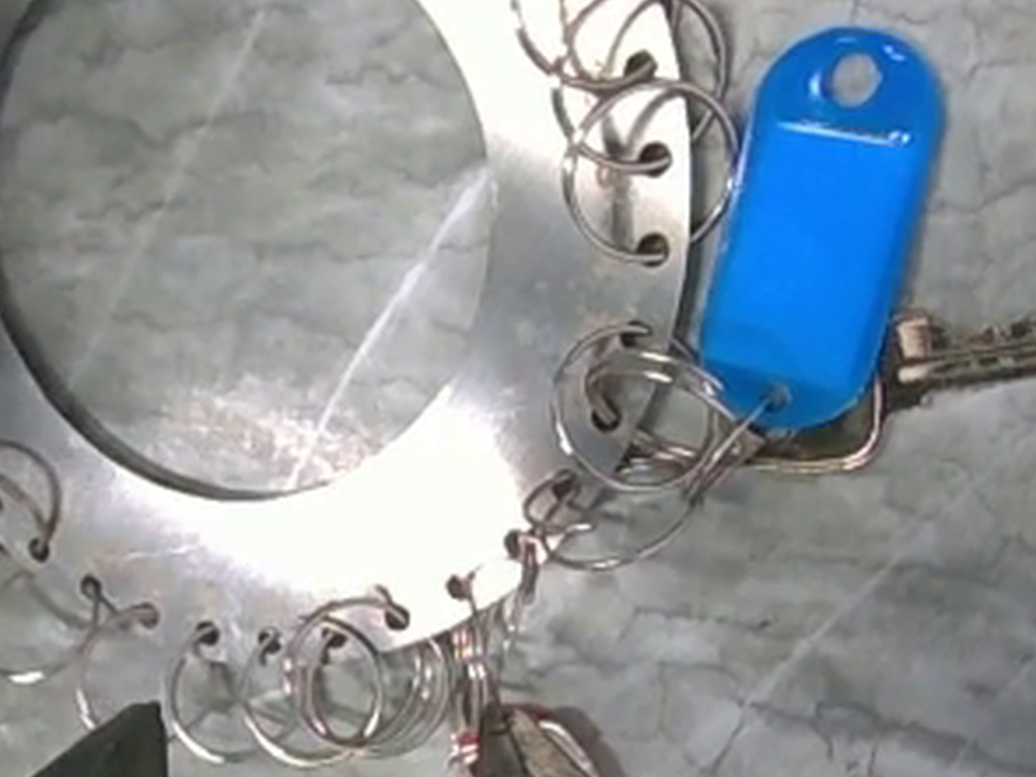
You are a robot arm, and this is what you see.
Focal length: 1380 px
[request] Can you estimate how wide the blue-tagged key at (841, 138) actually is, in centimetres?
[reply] The width of the blue-tagged key at (841, 138) is 2.2 centimetres.
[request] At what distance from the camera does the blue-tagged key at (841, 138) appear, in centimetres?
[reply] The blue-tagged key at (841, 138) has a depth from the camera of 16.6 centimetres.
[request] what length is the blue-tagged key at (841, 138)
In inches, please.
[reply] At its longest, the blue-tagged key at (841, 138) measures roughly 1.9 inches.
